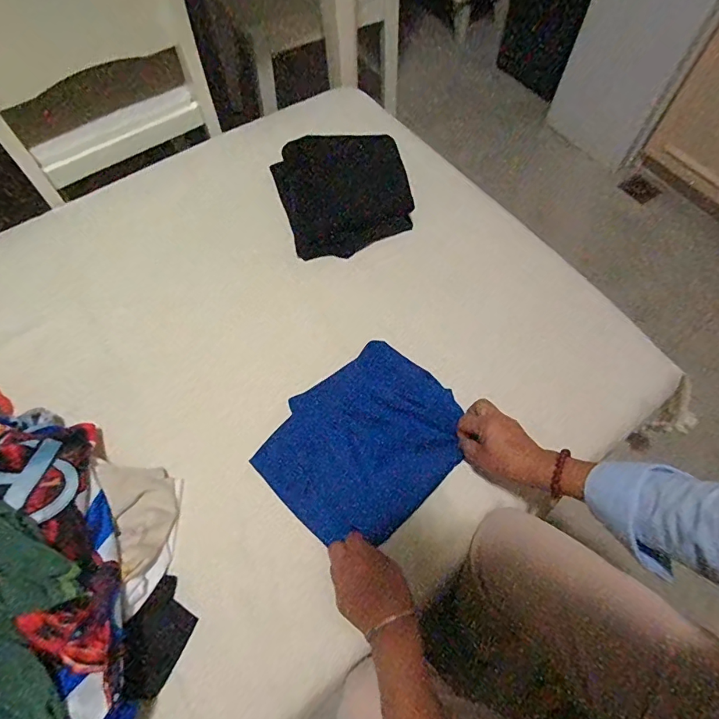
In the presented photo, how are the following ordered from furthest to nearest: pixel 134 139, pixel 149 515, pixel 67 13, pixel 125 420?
pixel 134 139 → pixel 67 13 → pixel 125 420 → pixel 149 515

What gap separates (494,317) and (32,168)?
2.988 ft

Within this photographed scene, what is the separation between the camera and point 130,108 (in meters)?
0.90

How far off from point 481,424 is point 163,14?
86.7 cm

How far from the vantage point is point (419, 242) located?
81.6cm

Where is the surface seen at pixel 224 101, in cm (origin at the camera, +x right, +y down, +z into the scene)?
(-35.8, -68.6, 121.3)

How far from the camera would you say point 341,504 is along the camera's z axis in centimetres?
58.2

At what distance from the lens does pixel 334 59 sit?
3.491 ft

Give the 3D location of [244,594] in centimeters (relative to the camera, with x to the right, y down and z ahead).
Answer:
(-14.4, 29.5, 57.4)

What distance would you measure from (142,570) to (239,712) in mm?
194

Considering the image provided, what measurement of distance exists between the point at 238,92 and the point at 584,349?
1060 mm

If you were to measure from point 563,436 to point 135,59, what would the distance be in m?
1.07

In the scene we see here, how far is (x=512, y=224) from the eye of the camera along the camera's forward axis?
845 mm

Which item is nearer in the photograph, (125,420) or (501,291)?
(125,420)

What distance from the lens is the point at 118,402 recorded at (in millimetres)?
671

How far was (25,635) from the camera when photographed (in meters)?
0.40

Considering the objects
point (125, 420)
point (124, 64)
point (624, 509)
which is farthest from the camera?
point (124, 64)

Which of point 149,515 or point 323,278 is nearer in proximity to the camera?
point 149,515

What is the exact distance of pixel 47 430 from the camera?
1.862 ft

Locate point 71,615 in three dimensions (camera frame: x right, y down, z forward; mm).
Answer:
(-272, 242, 431)

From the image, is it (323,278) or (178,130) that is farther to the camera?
(178,130)

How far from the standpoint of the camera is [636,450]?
100.8cm

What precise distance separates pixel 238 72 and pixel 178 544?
1132 mm
